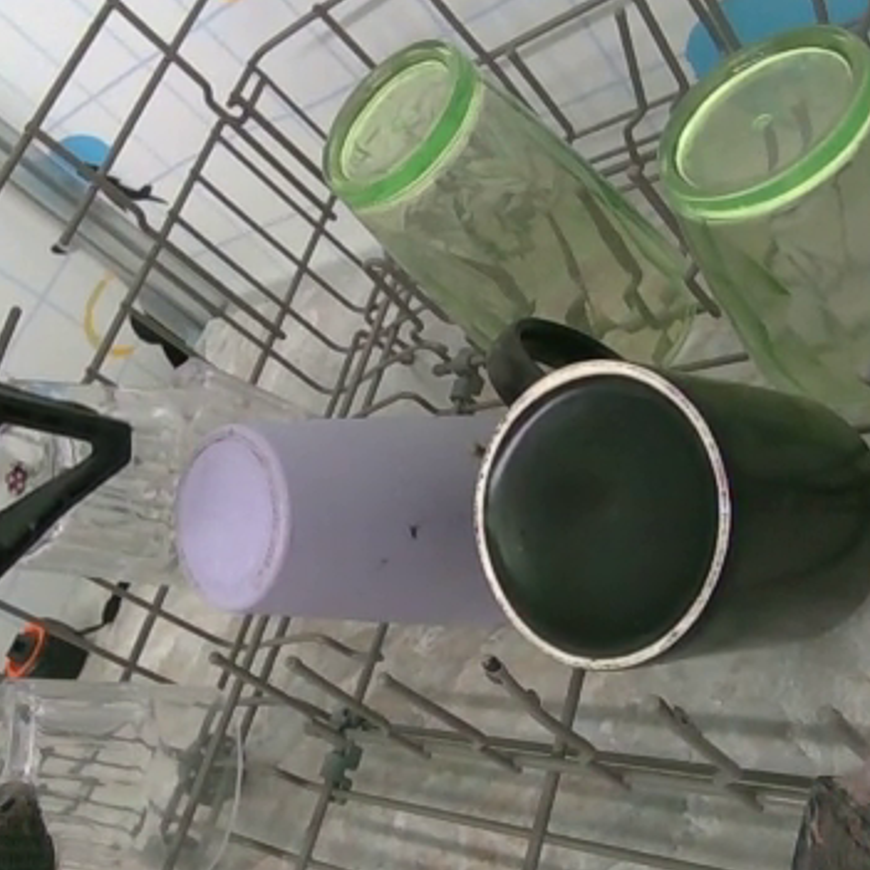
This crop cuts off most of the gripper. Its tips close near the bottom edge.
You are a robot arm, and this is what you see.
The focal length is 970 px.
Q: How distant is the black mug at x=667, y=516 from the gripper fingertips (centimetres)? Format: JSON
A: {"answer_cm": 15.5}
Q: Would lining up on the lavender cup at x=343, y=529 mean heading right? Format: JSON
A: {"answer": false}
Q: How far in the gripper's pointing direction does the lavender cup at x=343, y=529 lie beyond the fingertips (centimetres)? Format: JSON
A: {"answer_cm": 19.7}
